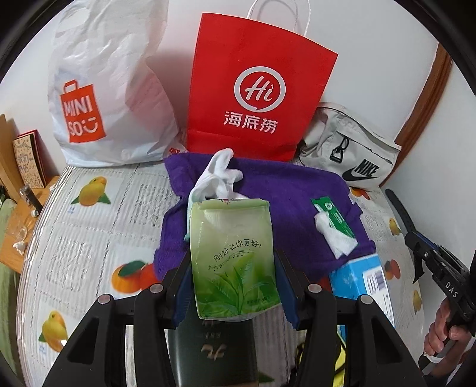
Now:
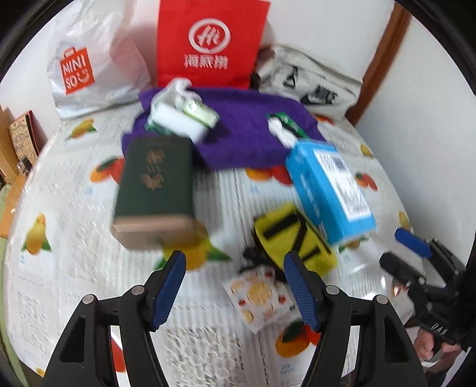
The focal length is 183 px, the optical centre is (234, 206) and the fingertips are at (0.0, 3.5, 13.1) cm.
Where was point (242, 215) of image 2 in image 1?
[287, 343]
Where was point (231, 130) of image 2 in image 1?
[277, 225]
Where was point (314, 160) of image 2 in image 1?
[361, 285]
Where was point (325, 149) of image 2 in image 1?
[371, 267]
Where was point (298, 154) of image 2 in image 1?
[347, 276]
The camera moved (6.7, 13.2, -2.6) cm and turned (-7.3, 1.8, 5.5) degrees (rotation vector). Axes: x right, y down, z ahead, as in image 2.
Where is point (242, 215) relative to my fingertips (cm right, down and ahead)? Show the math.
Same point in image 1: (287, 343)
Lens distortion: too large to triangulate
Estimated depth ≈ 23.6 cm
Right of the camera = (x − centre x) × depth ÷ focal length = (242 − 234) × 23.6 ÷ 183 = 1.0 cm
Down from the camera = (y − centre y) × depth ÷ focal length = (215 − 206) × 23.6 ÷ 183 = 1.2 cm
Offset = (right, down, depth) − fingertips = (1.0, 1.2, 23.6) − (0.0, 3.5, 13.1) = (1.0, -2.3, 10.5) cm
Is that point where the fingertips would close? no
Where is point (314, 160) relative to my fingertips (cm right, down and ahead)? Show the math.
Same point in image 1: (361, 285)
Lens distortion: too large to triangulate
Estimated depth ≈ 23.3 cm
Right of the camera ≈ 11.0 cm
Down from the camera ≈ -6.4 cm
Offset = (right, down, depth) − fingertips = (11.0, -6.4, 23.3) − (0.0, 3.5, 13.1) = (11.0, -9.9, 10.2) cm
Is that point where the fingertips would close? no
